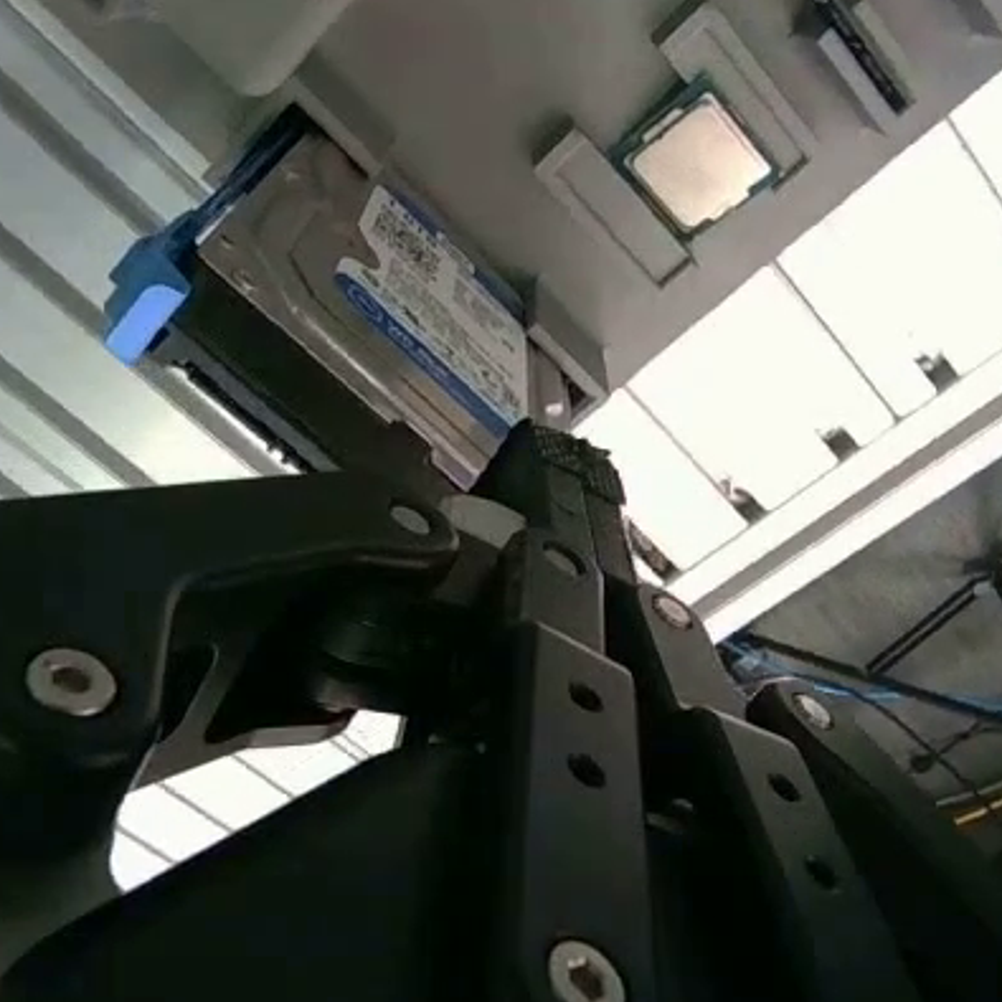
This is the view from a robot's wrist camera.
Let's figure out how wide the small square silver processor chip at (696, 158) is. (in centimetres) 3.0 cm
